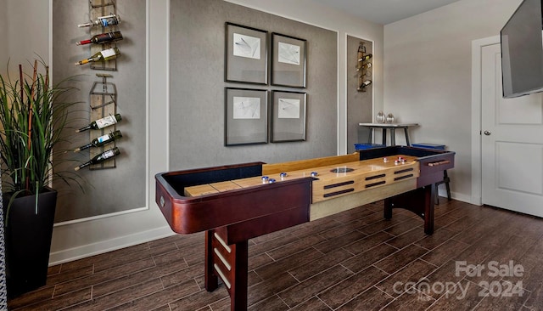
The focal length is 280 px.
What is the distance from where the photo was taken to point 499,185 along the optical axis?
3.71 metres

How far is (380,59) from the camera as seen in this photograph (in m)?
4.83

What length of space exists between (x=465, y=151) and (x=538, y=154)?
0.76 m

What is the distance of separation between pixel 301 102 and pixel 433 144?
2.15 m

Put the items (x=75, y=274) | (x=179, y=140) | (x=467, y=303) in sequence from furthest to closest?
(x=179, y=140) → (x=75, y=274) → (x=467, y=303)

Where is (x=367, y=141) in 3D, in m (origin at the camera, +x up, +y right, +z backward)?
(0.23, 1.59, -4.67)

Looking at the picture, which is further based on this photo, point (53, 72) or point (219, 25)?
point (219, 25)

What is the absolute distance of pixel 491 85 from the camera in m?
3.65

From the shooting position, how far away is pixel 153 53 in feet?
8.84

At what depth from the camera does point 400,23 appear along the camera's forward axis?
15.1 ft

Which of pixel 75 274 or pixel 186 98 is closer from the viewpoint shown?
pixel 75 274

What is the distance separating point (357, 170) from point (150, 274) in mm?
1792

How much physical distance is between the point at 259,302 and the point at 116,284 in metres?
1.06

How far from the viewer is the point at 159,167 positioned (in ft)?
9.23

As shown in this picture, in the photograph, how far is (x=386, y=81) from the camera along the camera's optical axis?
485 cm

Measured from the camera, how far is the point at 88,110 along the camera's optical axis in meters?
2.44

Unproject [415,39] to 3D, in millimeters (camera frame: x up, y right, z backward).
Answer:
(1809, 2246, -4426)

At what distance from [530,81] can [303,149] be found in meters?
2.38

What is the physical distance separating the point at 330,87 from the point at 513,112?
2273mm

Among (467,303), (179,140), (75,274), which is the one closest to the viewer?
(467,303)

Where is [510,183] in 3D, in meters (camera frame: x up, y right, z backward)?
(-0.36, 3.04, -3.60)

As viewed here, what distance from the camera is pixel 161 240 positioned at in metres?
2.82
